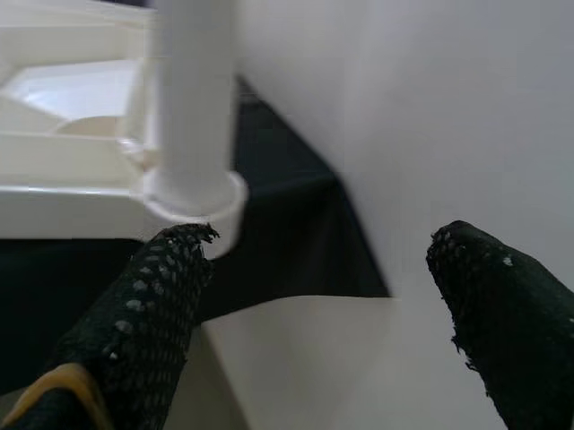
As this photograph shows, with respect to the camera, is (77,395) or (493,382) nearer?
(77,395)

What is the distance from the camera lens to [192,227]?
96 mm

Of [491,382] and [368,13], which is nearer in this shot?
[491,382]

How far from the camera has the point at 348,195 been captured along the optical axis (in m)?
0.313

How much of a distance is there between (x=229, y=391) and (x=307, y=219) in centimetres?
73.0

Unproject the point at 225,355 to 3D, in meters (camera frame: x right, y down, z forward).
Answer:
(-0.155, 0.339, 0.847)

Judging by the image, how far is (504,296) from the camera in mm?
70

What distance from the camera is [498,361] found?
2.78 inches

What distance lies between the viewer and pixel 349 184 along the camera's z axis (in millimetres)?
310

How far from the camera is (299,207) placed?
279 mm

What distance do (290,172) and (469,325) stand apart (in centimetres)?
21.3

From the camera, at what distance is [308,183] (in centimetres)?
27.8

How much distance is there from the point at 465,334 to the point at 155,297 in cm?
6.8

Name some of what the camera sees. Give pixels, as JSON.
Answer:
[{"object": "corner leg", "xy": [193, 98]}]

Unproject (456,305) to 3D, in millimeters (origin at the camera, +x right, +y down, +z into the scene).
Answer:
(39, 23, 86)

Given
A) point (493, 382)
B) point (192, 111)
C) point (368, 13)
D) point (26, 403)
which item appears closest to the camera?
point (26, 403)

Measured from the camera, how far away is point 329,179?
0.944ft
